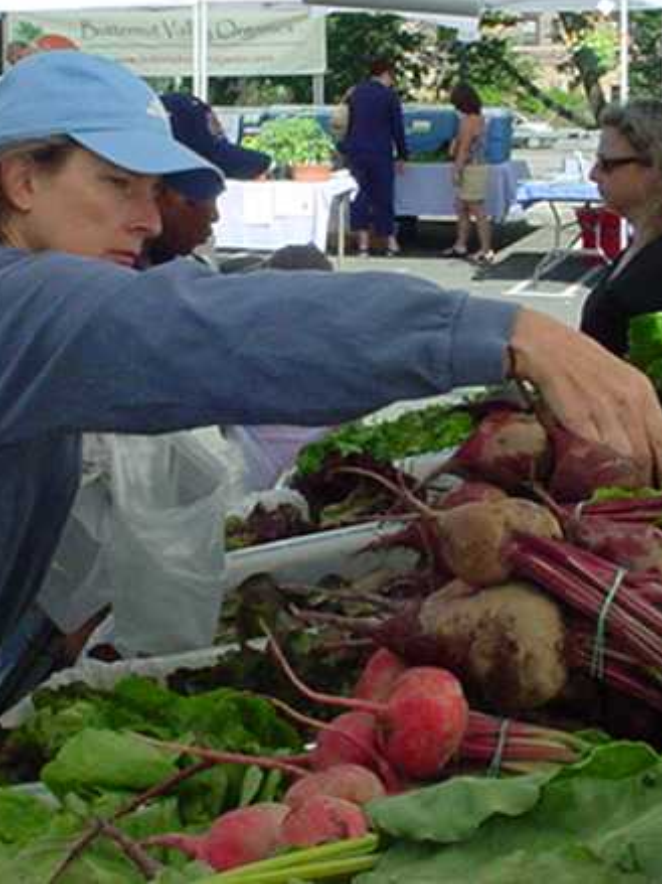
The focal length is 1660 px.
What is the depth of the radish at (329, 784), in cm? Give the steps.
Opposite edges: (287, 791), (386, 792)
True span ≈ 8.8 cm
Apparent span = √((386 - 287)² + (792 - 791)²) = 99 px
Distance = focal length × true span / apparent span = 1660 × 8.8 / 99 = 147.6 cm
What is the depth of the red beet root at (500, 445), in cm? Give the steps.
Opposite edges: (449, 461), (549, 461)
True span ≈ 13.0 cm
Apparent span = 549 - 449 = 100 px
Distance = focal length × true span / apparent span = 1660 × 13.0 / 100 = 215.8 cm
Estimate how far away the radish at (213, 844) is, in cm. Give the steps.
Opposite edges: (162, 846), (286, 805)
True span ≈ 11.5 cm
Apparent span = √((286 - 162)² + (846 - 805)²) = 131 px
Distance = focal length × true span / apparent span = 1660 × 11.5 / 131 = 145.7 cm
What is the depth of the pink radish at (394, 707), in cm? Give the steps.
Opposite edges: (271, 652), (471, 715)
True span ≈ 19.7 cm
Apparent span = √((471 - 271)² + (715 - 652)²) = 210 px
Distance = focal length × true span / apparent span = 1660 × 19.7 / 210 = 155.7 cm
